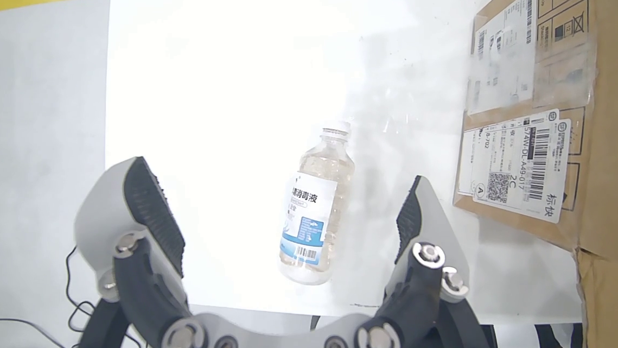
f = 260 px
Suppose the bottle at pixel (x=318, y=202) and the barcode at pixel (x=533, y=190) switched positions. On which side of the barcode at pixel (x=533, y=190) would the bottle at pixel (x=318, y=202) then be, right or left?
=> right
Which side edge of the image does the barcode at pixel (x=533, y=190) fail to be nearer to than the bottle at pixel (x=318, y=202), left or right?
=> left
Rotate the picture 90 degrees clockwise: which edge, top or bottom, is the cardboard box at pixel (x=557, y=43) now closer to?
=> bottom
